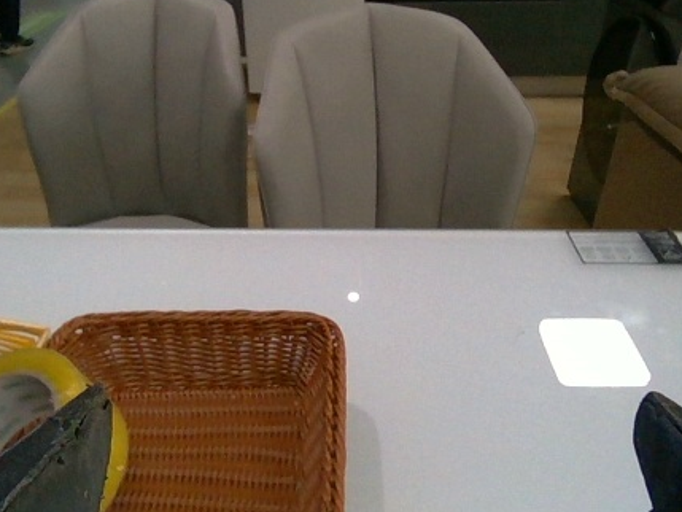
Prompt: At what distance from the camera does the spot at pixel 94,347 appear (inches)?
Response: Around 21.2 inches.

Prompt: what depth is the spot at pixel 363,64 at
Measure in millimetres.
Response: I'd say 1044 millimetres.

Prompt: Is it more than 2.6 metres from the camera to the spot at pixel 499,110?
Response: no

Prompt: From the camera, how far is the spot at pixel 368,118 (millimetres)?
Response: The depth is 1080 millimetres.

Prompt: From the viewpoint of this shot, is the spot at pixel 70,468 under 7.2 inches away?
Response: yes

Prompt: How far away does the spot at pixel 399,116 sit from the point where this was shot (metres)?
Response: Around 1.075 metres.

